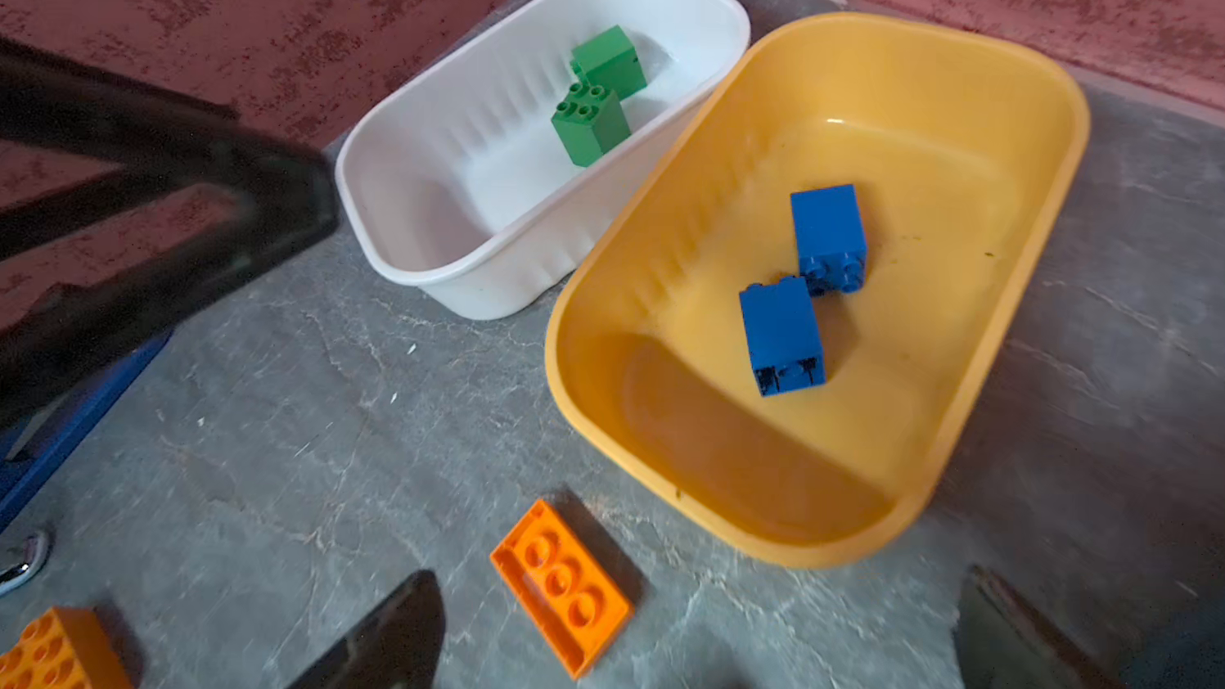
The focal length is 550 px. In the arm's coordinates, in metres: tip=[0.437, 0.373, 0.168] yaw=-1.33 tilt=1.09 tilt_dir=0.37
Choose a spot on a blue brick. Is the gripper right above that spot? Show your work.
Blue brick: at (779, 312)
Spot straight below the gripper: (777, 656)
Offset right in the picture ~ 0.016 m
Offset up in the picture ~ 0.122 m
Picture right, in the arm's axes = (cos(yaw), sin(yaw)) = (cos(-1.33), sin(-1.33)) = (0.238, -0.971)
Picture up, in the arm's axes = (-sin(yaw), cos(yaw)) = (0.971, 0.238)
Move = offset right * picture right + offset up * picture up = 0.016 * (0.238, -0.971) + 0.122 * (0.971, 0.238) = (0.122, 0.013) m
Target = tip + move = (0.437, 0.373) + (0.122, 0.013) = (0.559, 0.386) m
Length of the move = sqrt(0.122**2 + 0.013**2) = 0.123 m
Lined up (within 0.02 m)? 0.123 >= 0.02, so no
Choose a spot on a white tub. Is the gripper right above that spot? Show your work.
White tub: at (474, 210)
Spot straight below the gripper: (777, 656)
Offset right in the picture ~ -0.183 m
Offset up in the picture ~ 0.246 m
Picture right, in the arm's axes = (cos(yaw), sin(yaw)) = (cos(-1.33), sin(-1.33)) = (0.238, -0.971)
Picture up, in the arm's axes = (-sin(yaw), cos(yaw)) = (0.971, 0.238)
Move = offset right * picture right + offset up * picture up = -0.183 * (0.238, -0.971) + 0.246 * (0.971, 0.238) = (0.195, 0.236) m
Target = tip + move = (0.437, 0.373) + (0.195, 0.236) = (0.632, 0.609) m
Length of the move = sqrt(0.195**2 + 0.236**2) = 0.306 m
Lined up (within 0.02 m)? 0.306 >= 0.02, so no
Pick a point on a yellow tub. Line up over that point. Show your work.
Yellow tub: at (932, 114)
Spot straight below the gripper: (777, 656)
Offset right in the picture ~ 0.109 m
Offset up in the picture ~ 0.232 m
Picture right, in the arm's axes = (cos(yaw), sin(yaw)) = (cos(-1.33), sin(-1.33)) = (0.238, -0.971)
Picture up, in the arm's axes = (-sin(yaw), cos(yaw)) = (0.971, 0.238)
Move = offset right * picture right + offset up * picture up = 0.109 * (0.238, -0.971) + 0.232 * (0.971, 0.238) = (0.251, -0.051) m
Target = tip + move = (0.437, 0.373) + (0.251, -0.051) = (0.688, 0.322) m
Length of the move = sqrt(0.251**2 + (-0.051)**2) = 0.256 m
Lined up before the move (within 0.02 m)? 0.256 >= 0.02, so no
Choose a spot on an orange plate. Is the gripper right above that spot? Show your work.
Orange plate: at (566, 592)
Spot straight below the gripper: (777, 656)
Offset right in the picture ~ -0.086 m
Offset up in the picture ~ 0.022 m
Picture right, in the arm's axes = (cos(yaw), sin(yaw)) = (cos(-1.33), sin(-1.33)) = (0.238, -0.971)
Picture up, in the arm's axes = (-sin(yaw), cos(yaw)) = (0.971, 0.238)
Move = offset right * picture right + offset up * picture up = -0.086 * (0.238, -0.971) + 0.022 * (0.971, 0.238) = (0.001, 0.089) m
Target = tip + move = (0.437, 0.373) + (0.001, 0.089) = (0.438, 0.462) m
Length of the move = sqrt(0.001**2 + 0.089**2) = 0.089 m
Lined up (within 0.02 m)? 0.089 >= 0.02, so no
